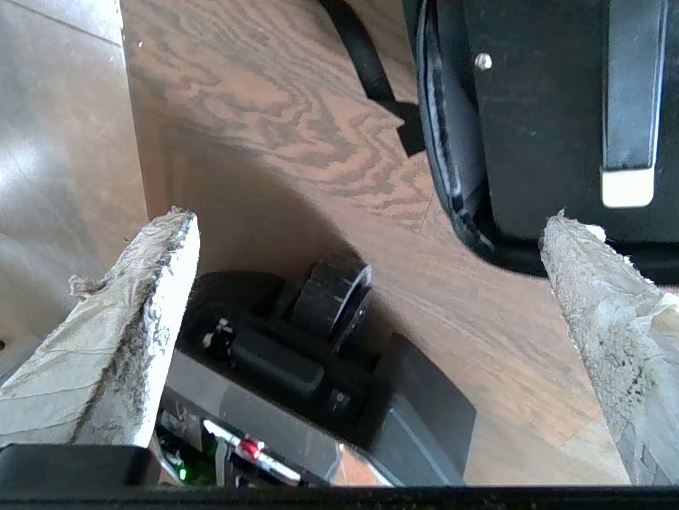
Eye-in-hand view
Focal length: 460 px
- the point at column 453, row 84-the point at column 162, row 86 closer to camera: point at column 453, row 84
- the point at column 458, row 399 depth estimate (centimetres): 66.0
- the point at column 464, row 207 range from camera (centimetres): 31.9
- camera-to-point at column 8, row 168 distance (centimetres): 90.5
